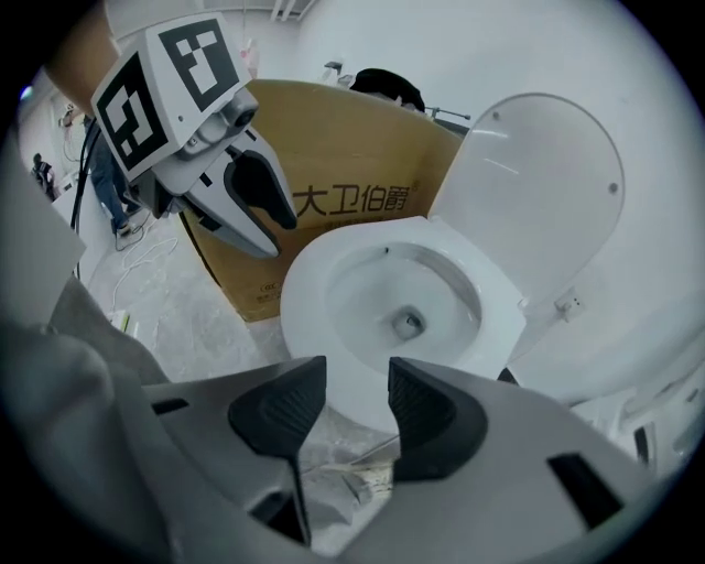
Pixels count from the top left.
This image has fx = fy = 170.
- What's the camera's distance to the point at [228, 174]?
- The camera is 3.6 inches from the point at [228, 174].
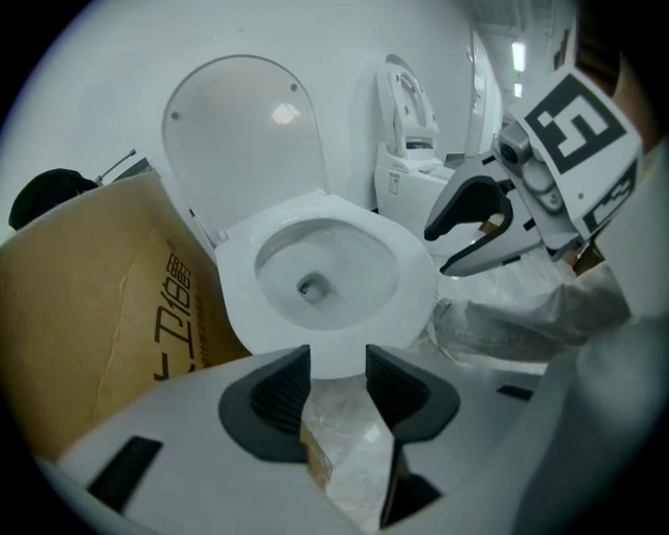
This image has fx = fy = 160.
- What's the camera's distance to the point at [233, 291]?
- The camera is 9.4 inches from the point at [233, 291].
